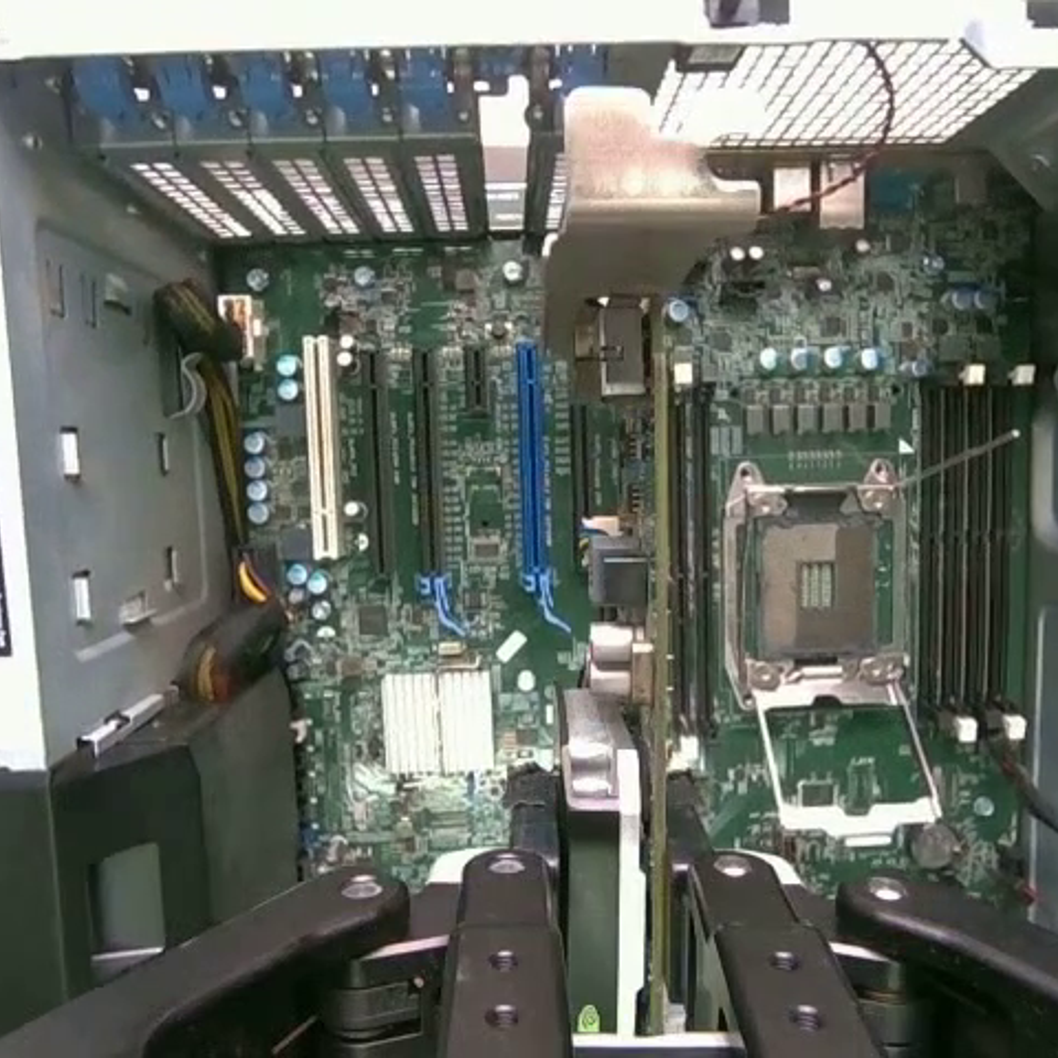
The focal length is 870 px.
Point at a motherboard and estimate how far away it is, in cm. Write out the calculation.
Pixel: (452, 512)
Edge pixels: (250, 534), (1026, 534)
Apparent span = 1026 - 250 = 776 px
Real span ~ 31.9 cm
Depth = focal length * real span / apparent span = 870 * 31.9 / 776 = 35.8 cm
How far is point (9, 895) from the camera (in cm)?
21.0
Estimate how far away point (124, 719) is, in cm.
24.7
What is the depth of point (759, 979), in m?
0.08
